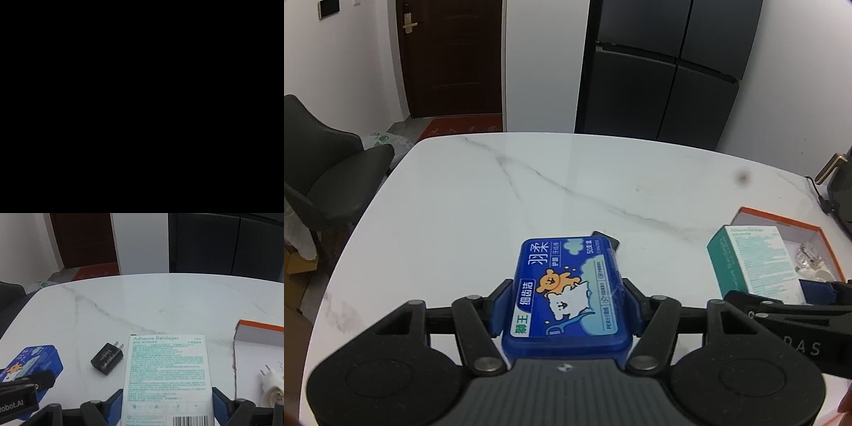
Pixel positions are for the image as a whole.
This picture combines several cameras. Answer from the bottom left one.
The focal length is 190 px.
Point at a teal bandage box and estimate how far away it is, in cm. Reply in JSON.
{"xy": [168, 387], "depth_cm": 12.7}
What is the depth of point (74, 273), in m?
2.006
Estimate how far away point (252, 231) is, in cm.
97.6
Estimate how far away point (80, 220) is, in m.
1.592
